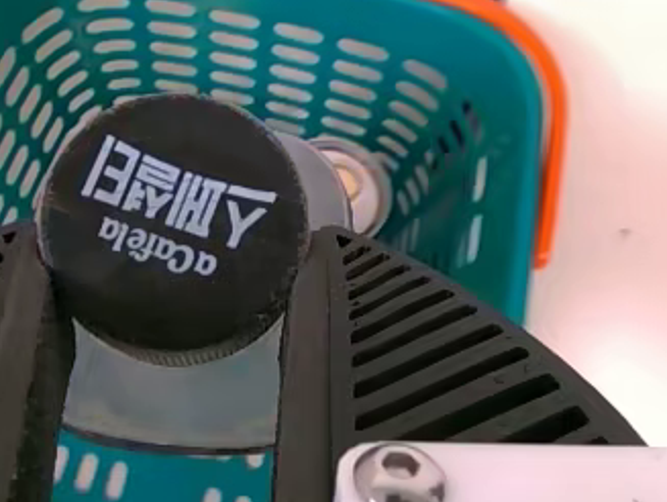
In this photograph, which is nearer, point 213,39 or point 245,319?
point 245,319

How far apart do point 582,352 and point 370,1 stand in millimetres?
184

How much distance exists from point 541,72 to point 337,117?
0.15 metres

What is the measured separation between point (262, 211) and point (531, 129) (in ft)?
0.77

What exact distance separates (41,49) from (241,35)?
0.344 feet

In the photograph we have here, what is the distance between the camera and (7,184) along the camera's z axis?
39.5 centimetres

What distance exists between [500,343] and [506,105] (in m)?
0.27

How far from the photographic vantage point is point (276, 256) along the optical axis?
4.46 inches

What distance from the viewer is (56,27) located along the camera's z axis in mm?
390

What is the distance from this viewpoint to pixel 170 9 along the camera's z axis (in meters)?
0.40

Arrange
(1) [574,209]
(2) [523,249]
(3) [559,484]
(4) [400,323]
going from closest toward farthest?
(3) [559,484] < (4) [400,323] < (2) [523,249] < (1) [574,209]

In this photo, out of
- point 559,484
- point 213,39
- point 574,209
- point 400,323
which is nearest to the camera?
point 559,484

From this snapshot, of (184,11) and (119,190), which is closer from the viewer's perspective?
(119,190)

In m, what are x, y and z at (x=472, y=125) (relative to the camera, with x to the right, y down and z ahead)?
(0.065, -0.060, 0.385)

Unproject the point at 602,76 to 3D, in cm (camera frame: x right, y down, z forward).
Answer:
(13.4, -8.8, 41.0)

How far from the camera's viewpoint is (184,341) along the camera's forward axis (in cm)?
11.1

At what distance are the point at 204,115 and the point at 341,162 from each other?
25.0 centimetres

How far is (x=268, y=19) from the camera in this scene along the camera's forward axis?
39.4 cm

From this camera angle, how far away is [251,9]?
390 mm

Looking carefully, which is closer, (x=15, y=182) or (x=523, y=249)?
(x=523, y=249)

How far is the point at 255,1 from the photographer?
384 millimetres

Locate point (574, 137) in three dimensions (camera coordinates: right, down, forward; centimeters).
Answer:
(11.6, -5.6, 39.9)

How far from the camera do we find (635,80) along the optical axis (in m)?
0.41
